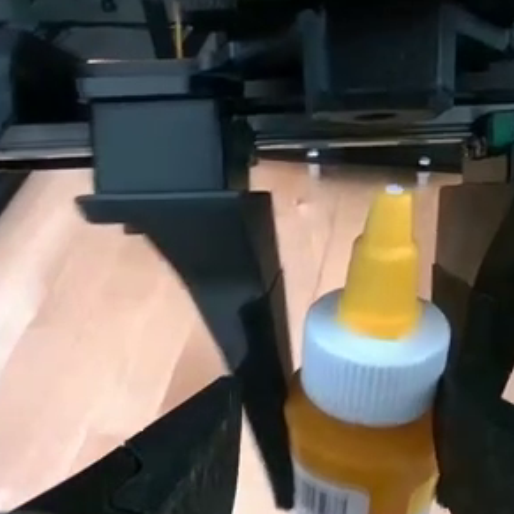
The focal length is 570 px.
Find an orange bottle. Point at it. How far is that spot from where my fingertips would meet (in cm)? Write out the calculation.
Where the fingertips would meet: at (342, 402), depth ~ 11.0 cm
Orange bottle: at (377, 331), depth ~ 10.2 cm
Ahead = object depth - fingertip depth = 10.2 - 11.0 = -0.8 cm
Right of the fingertips ~ 0.5 cm
Down from the fingertips ~ -1.4 cm
Distance = sqrt(ahead**2 + right**2 + down**2) = sqrt((-0.8)**2 + 0.5**2 + (-1.4)**2) = 1.7 cm
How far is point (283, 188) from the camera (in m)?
0.556
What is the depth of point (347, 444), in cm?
10.8
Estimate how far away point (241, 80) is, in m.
0.104
